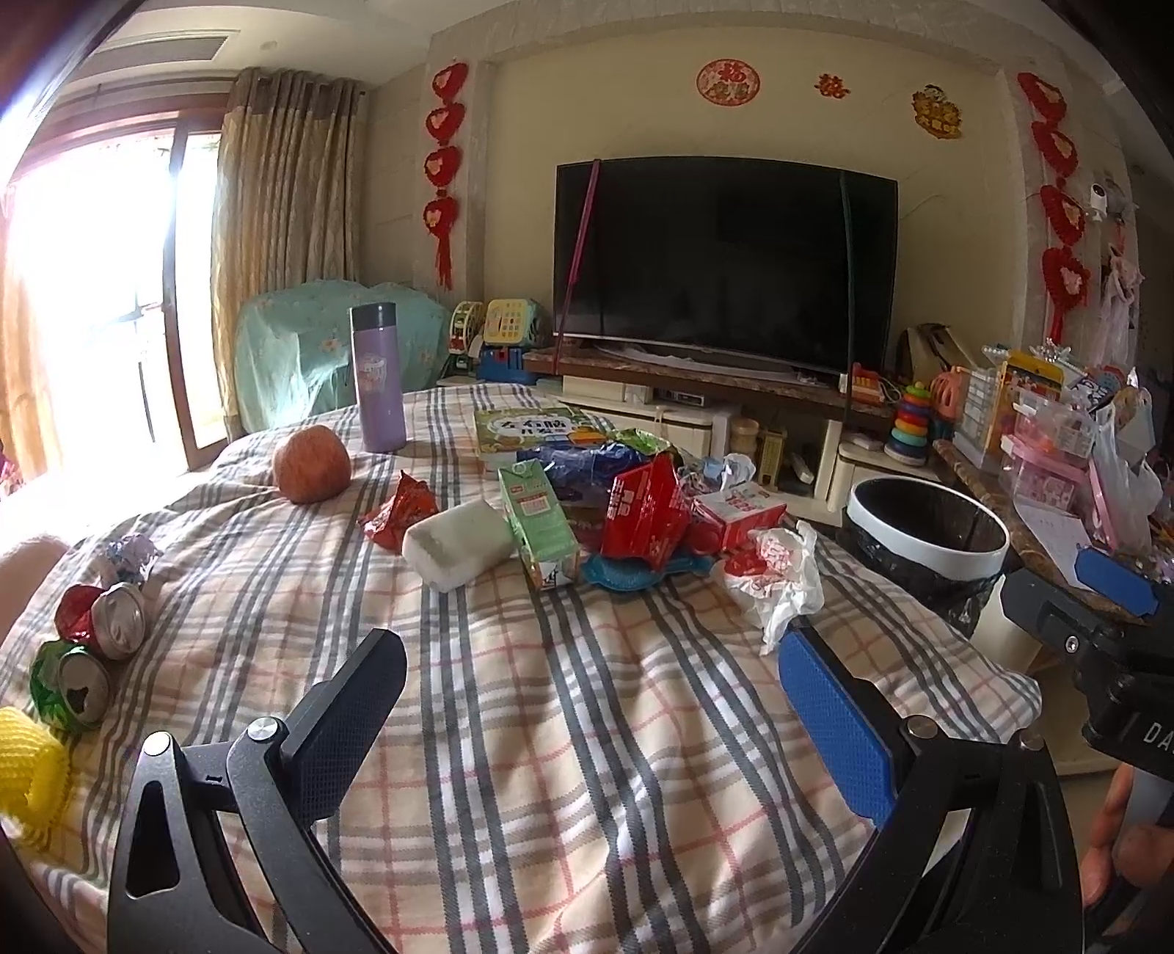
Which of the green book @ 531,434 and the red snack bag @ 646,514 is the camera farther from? the green book
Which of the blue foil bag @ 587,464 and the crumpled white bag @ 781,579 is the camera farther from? the blue foil bag
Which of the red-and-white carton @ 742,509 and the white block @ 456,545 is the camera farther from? the red-and-white carton
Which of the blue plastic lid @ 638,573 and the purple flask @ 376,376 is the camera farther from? the purple flask
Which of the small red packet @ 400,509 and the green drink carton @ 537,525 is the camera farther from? the small red packet
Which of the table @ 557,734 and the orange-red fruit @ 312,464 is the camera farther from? the orange-red fruit
